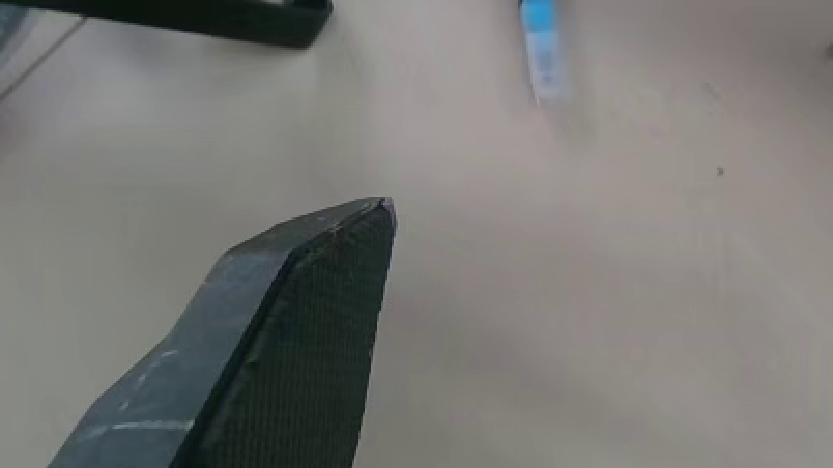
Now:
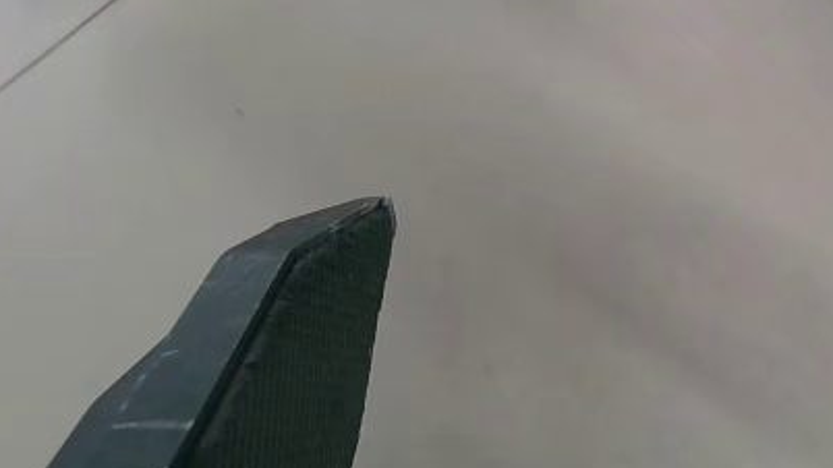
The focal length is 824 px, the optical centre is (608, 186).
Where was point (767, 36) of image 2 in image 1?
[588, 233]
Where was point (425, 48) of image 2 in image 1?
hidden
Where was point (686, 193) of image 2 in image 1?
[526, 443]
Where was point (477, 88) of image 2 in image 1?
hidden
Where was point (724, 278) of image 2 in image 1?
out of view
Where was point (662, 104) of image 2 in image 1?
[483, 336]
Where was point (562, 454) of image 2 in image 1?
out of view
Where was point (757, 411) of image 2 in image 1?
out of view
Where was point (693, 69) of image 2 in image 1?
[512, 286]
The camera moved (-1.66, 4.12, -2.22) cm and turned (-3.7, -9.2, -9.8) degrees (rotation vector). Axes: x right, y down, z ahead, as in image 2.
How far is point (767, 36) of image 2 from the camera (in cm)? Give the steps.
Match in image 1: (588, 233)
Lens distortion: small
With the camera's turn undone = (588, 233) rotated by (3.7, 9.2, 9.8) degrees = (717, 187)
Disparity in y = 187 - 36 = 151 px
Pixels from centre = 187 - 186 = 1 px
Depth = (focal length × move down - pixels from centre × move ahead) / disparity = (824 × 4.12 - 1 × (-2.22)) / 151 = (3394.88 - (-2.22)) / 151 = 3397.1 / 151 = 22.5 cm
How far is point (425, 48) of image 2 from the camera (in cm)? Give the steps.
Match in image 1: hidden, so can't triangulate
Depth by eye ≈ 23.4 cm
